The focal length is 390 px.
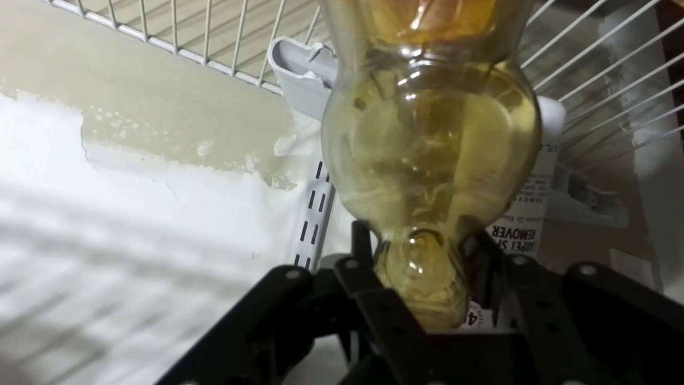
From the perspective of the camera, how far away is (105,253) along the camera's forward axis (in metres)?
0.309

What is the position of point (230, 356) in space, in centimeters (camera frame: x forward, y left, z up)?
(8.7, 2.5, -3.6)

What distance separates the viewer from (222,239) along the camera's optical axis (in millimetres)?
343

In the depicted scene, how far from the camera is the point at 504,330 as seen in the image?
9.9cm

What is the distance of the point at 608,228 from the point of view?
517 mm

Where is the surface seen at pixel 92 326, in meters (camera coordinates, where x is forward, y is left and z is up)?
(0.290, 0.187, -0.097)

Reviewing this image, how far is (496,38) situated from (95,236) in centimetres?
31.8

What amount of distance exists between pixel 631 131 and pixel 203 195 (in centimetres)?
65.2

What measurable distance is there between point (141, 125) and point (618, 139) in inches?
25.81

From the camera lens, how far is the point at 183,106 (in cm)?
36.9

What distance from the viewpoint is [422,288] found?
0.458 ft

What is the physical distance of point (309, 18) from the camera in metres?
0.463

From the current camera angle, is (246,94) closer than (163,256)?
No

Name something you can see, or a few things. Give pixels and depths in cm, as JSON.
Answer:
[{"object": "bottle", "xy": [427, 145], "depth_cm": 13.3}]

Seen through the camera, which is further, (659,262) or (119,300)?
(659,262)

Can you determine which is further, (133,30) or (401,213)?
(133,30)

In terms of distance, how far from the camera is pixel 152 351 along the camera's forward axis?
29.7cm

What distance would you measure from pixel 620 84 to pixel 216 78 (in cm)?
64.9
